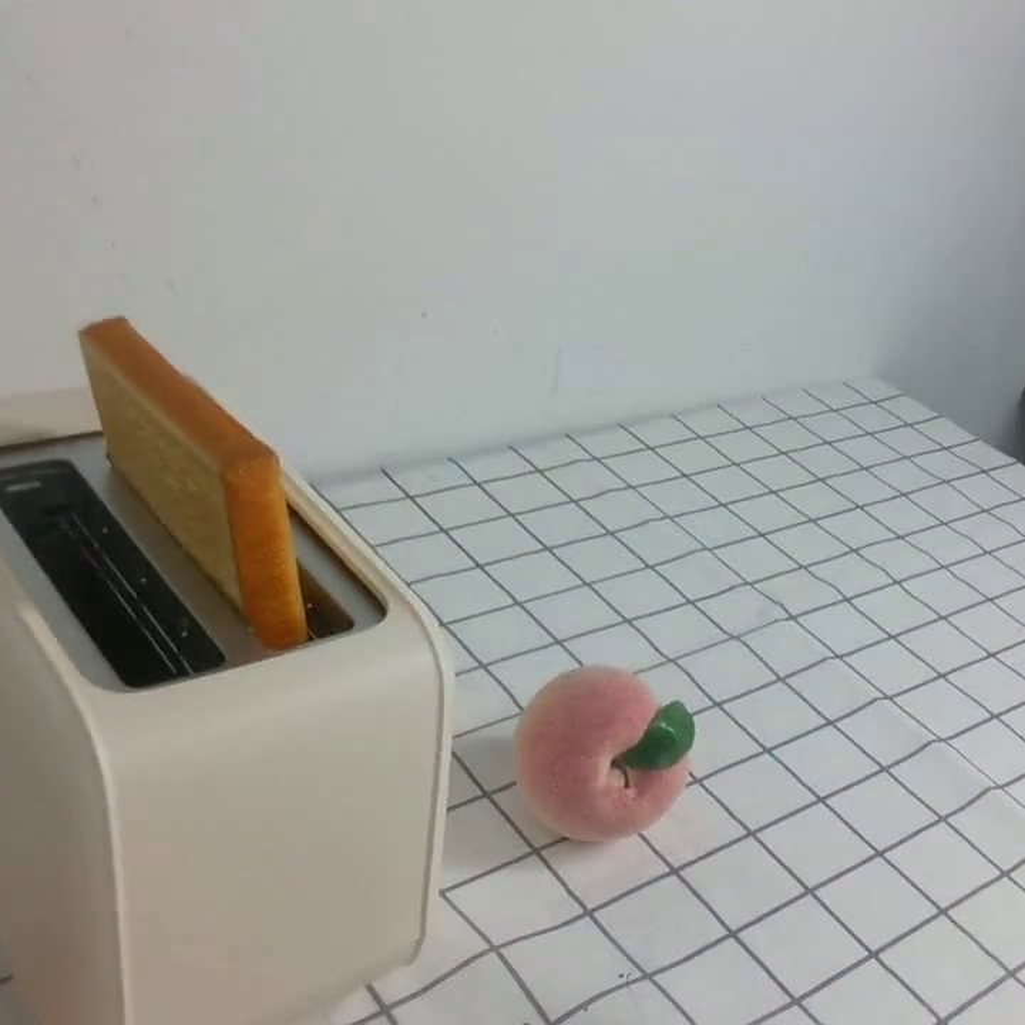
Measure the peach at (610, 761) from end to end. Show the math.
Physical size: about 7.6 cm
Edges: (525, 710), (674, 800)
Size in pixels = sqrt((674 - 525)^2 + (800 - 710)^2) = 174 px
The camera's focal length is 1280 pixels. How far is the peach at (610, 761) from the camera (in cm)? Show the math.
Distance from the camera = focal length * physical size / size in pixels = 1280 * 7.6 / 174 = 55.9 cm
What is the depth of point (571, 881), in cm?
54.4
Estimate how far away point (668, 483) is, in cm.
87.0
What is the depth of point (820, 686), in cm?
71.2
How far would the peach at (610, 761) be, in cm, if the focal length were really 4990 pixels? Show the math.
Distance from the camera = focal length * physical size / size in pixels = 4990 * 7.6 / 174 = 218.0 cm
